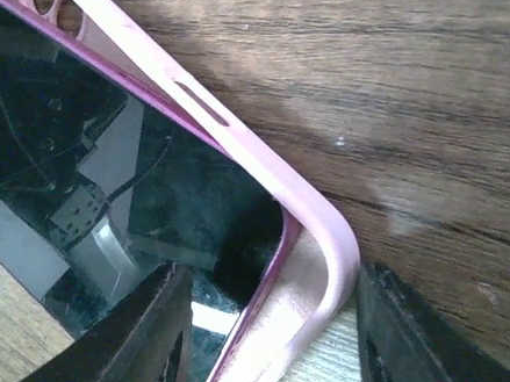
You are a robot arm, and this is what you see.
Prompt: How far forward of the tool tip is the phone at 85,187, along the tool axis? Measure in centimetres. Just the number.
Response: 2.7

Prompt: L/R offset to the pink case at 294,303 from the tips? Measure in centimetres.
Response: right by 0.5

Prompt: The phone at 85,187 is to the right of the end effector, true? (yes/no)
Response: no

